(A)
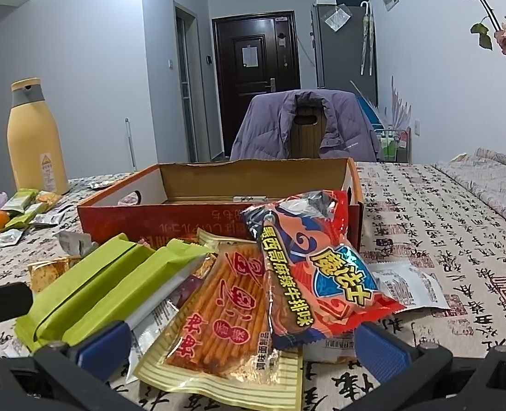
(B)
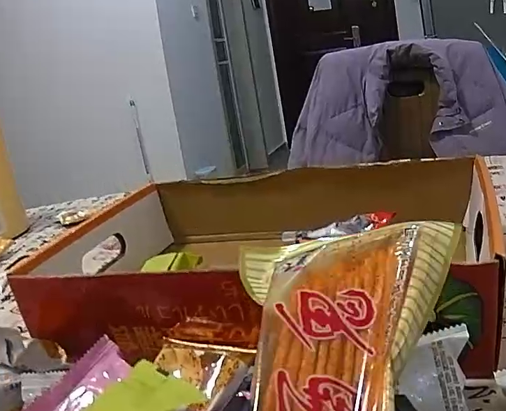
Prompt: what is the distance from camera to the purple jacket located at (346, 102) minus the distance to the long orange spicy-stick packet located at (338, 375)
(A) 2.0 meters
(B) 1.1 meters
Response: (B)

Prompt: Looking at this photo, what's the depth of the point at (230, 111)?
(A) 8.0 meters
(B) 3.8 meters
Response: (B)

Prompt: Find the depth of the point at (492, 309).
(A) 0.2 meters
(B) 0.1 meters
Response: (A)

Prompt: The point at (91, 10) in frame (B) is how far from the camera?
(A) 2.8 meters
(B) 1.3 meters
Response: (A)

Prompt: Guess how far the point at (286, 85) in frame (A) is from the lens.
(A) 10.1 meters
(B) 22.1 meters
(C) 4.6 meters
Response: (C)

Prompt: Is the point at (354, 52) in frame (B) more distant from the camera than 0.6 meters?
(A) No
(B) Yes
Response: (B)

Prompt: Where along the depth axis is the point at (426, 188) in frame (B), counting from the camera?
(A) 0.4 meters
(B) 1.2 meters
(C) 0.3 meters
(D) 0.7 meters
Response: (A)

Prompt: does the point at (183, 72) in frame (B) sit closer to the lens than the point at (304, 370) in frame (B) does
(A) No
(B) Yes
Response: (A)

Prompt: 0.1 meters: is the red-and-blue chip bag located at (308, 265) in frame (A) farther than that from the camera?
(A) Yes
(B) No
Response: (A)

